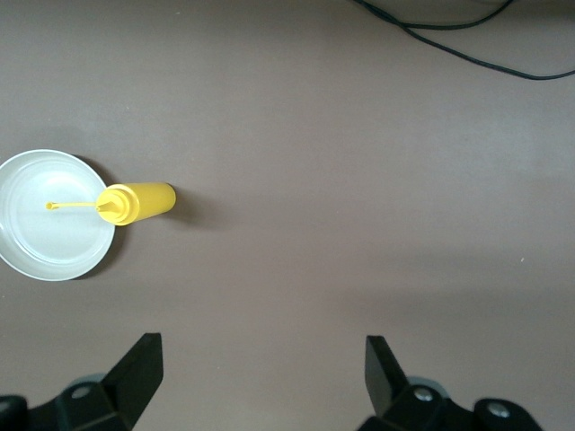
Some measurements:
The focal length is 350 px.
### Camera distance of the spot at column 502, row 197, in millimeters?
530 mm

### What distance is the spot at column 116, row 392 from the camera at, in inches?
4.4 in

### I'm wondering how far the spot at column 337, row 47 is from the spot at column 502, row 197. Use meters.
0.340 m

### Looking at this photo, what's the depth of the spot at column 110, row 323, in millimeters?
557 mm

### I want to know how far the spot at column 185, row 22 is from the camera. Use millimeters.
508 mm

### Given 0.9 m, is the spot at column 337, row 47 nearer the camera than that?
yes

